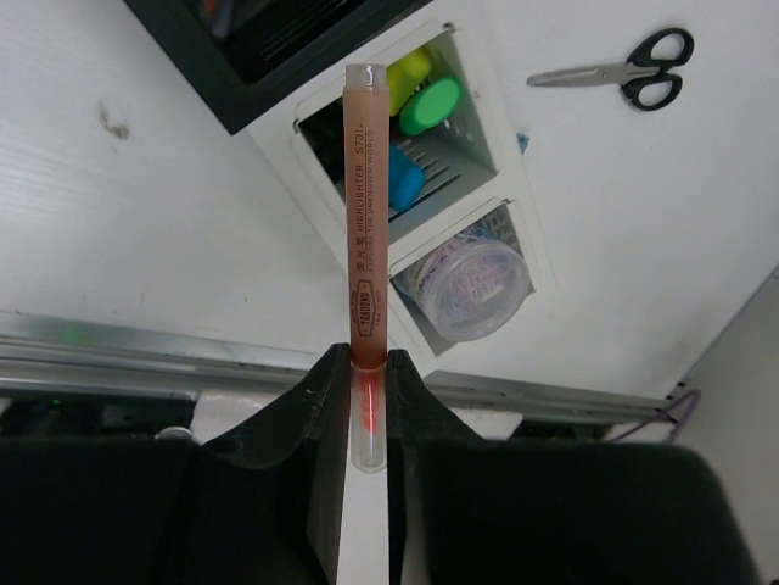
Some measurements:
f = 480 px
### Suppose the black-handled scissors was accidentally set down in the blue highlighter at (407, 176)'s spot. To return it, should it go right or left in this view? Answer in JSON.
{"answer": "right"}

### Under the rule 'ignore the blue highlighter at (407, 176) unless it is the nearer of it and the black-handled scissors to the lens', is the blue highlighter at (407, 176) ignored? Answer in JSON.
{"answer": "no"}

### Compared with the left side of the image, does the right side show less or more of the black-handled scissors? Answer in JSON.
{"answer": "more"}

